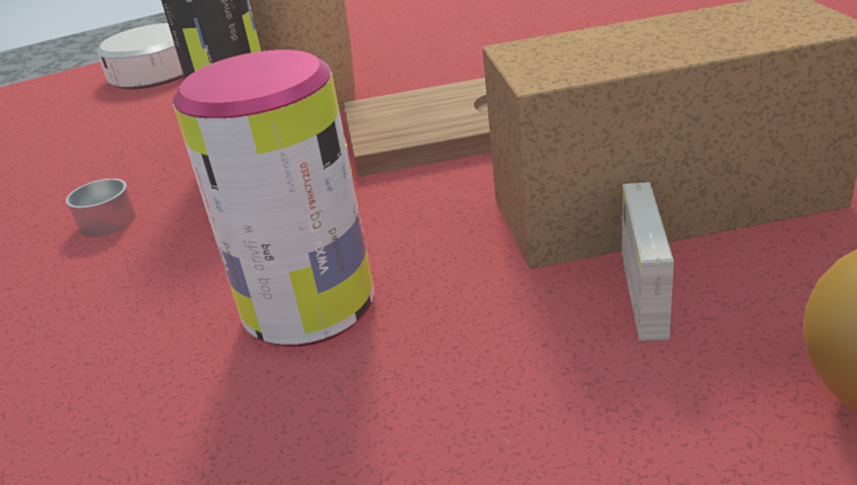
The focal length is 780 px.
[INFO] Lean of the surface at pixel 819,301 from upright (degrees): 24
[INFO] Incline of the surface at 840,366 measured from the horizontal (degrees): 90
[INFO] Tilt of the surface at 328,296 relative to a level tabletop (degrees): 90
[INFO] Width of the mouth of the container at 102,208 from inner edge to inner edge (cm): 3.3
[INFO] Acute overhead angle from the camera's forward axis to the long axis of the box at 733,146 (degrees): 85
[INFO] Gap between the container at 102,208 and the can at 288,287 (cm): 13.1
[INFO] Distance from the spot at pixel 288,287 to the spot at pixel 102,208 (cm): 19.0
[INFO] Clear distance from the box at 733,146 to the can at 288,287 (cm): 7.8
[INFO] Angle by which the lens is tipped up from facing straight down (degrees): 58
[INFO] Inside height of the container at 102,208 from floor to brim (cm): 1.6
